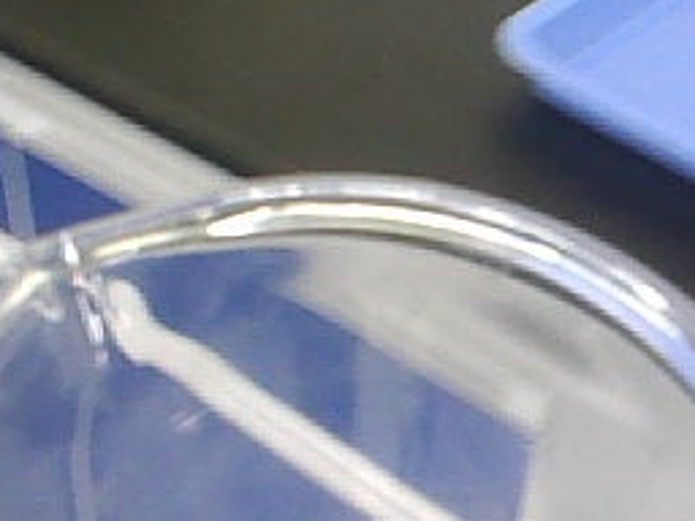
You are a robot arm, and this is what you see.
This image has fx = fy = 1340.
Along the viewing direction, how far away is the spot at pixel x=400, y=381 (centimetres)? Digits only.
=> 12.6
How far away from the viewer does the spot at pixel x=601, y=74 sit (centimetres)? Digits only.
=> 70.9
Judging from the image, how far is the spot at pixel x=601, y=74 from the spot at pixel x=400, y=156 (centimetres)? Digits only.
=> 12.8
How much farther from the camera is the spot at pixel x=400, y=156 than the spot at pixel x=419, y=424 (centimetres)? Digits only.
=> 52.9
